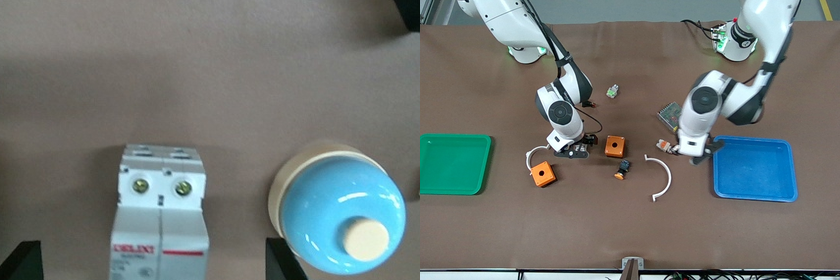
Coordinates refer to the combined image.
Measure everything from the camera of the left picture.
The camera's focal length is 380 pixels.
From the fingertips, the distance to the blue knob near column 340, row 209 comes to 0.084 metres.
The side offset from the fingertips to the circuit breaker near column 160, row 235 works out to 0.004 metres right.
The depth at the circuit breaker near column 160, row 235 is 0.142 metres.
